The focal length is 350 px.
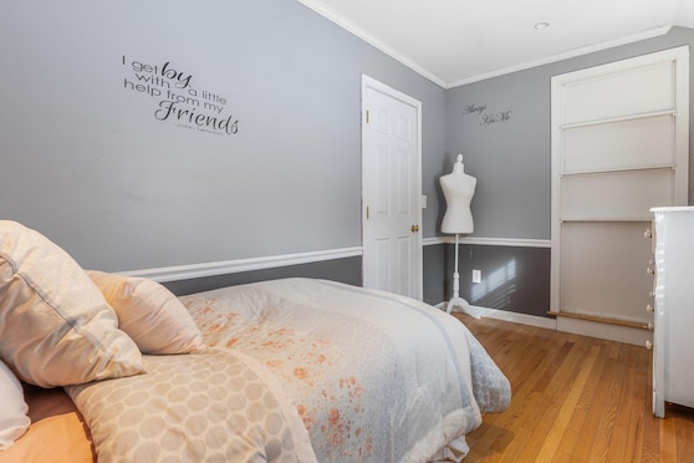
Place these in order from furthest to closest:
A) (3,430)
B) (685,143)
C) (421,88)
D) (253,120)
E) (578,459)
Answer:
(421,88) → (685,143) → (253,120) → (578,459) → (3,430)

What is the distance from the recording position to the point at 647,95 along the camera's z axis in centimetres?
259

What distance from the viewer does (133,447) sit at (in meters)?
0.56

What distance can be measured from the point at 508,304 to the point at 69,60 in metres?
3.50

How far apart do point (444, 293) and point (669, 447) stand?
2260 millimetres

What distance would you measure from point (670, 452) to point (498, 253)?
2024mm

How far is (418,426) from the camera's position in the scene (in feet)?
3.49

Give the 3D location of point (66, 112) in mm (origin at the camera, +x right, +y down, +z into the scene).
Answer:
(-1082, -460, 1374)

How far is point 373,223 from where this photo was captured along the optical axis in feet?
9.14

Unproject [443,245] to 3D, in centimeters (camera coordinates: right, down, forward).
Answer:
(103, 15, 367)

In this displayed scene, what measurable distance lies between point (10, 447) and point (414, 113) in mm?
3209

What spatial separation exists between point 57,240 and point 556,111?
11.5 ft

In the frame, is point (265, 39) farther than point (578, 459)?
Yes

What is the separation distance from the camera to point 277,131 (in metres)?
2.08

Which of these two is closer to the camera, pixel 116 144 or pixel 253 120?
pixel 116 144

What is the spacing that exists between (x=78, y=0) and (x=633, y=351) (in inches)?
150

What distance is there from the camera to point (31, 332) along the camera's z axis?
0.67 meters

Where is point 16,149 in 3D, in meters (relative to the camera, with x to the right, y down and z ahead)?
(-1.18, -0.29, 1.28)

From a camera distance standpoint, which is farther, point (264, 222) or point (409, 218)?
point (409, 218)

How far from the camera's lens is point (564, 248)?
9.82 feet

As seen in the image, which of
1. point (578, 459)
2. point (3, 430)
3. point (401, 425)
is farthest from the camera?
point (578, 459)

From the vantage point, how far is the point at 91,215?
1.44m

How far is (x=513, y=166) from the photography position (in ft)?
10.6
